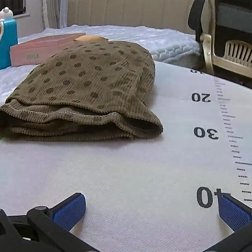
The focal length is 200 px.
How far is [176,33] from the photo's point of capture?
1182 millimetres

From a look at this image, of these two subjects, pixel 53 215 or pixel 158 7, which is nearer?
pixel 53 215

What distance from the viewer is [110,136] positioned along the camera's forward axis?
0.21m

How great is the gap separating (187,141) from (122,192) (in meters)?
0.10

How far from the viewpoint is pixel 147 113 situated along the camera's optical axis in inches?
8.37

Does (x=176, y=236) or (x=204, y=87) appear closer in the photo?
(x=176, y=236)

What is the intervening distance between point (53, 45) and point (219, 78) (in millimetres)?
432

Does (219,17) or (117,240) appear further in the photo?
(219,17)

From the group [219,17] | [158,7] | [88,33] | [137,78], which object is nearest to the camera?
[137,78]

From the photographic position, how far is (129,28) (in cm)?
135.3

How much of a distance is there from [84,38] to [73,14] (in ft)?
5.13

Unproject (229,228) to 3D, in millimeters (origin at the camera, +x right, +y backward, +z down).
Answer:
(74, -121, 74)

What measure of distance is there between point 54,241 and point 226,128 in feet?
0.76

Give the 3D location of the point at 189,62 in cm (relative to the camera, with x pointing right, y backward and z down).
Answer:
(29.8, -92.8, -31.3)

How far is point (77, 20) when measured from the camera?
1.82 meters

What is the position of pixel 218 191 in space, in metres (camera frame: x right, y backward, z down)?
(0.077, -0.153, 0.054)

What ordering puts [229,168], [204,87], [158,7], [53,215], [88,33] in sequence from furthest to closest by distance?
[158,7] > [88,33] > [204,87] > [229,168] > [53,215]

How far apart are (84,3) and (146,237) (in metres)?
2.06

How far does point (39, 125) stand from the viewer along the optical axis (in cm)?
21.2

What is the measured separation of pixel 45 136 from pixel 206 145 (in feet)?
0.59

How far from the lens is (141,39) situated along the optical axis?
0.86 meters

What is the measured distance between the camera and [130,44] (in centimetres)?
33.2

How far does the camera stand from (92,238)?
0.12 m
